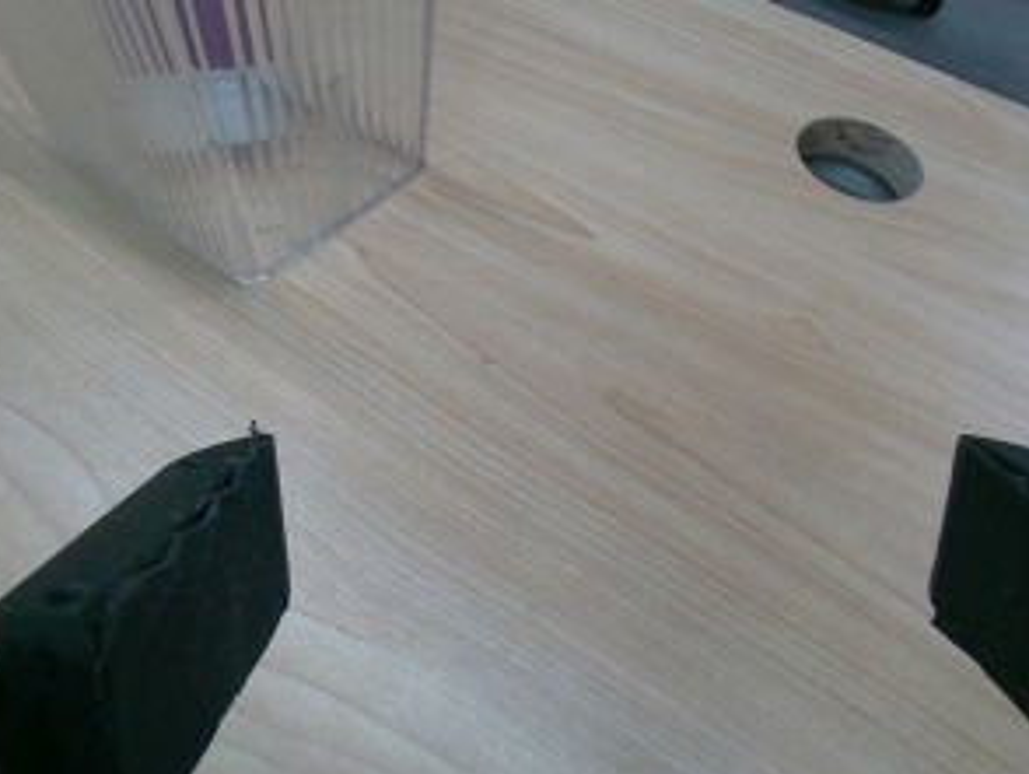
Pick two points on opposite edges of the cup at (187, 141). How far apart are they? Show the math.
Actual span: about 11.5 cm
Endpoints: (54, 141), (421, 141)
Span in the image = 421 - 54 = 367 px
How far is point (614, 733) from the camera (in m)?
0.167
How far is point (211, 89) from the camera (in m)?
0.172
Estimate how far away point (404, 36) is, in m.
0.212
